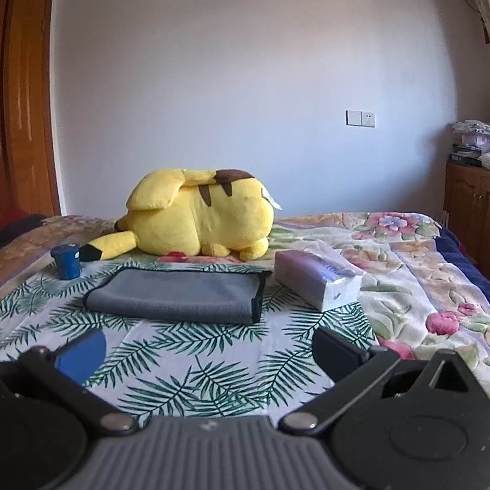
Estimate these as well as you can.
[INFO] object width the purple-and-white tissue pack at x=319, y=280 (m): 0.09
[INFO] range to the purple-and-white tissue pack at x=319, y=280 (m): 0.48
